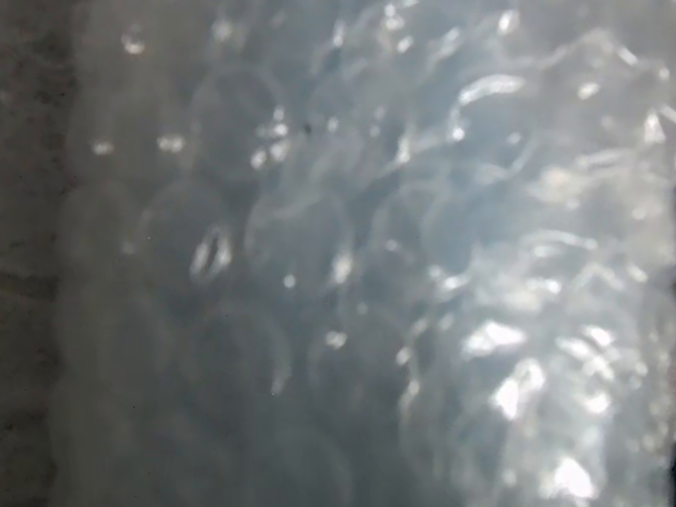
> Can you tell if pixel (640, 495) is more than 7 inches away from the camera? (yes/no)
No
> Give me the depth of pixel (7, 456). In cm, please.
Approximately 9.7 centimetres
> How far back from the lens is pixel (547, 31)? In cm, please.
Approximately 6.1 centimetres
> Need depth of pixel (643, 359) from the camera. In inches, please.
Approximately 2.8 inches
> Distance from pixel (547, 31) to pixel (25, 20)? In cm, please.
Approximately 7.0 centimetres
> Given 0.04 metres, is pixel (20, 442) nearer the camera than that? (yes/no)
No
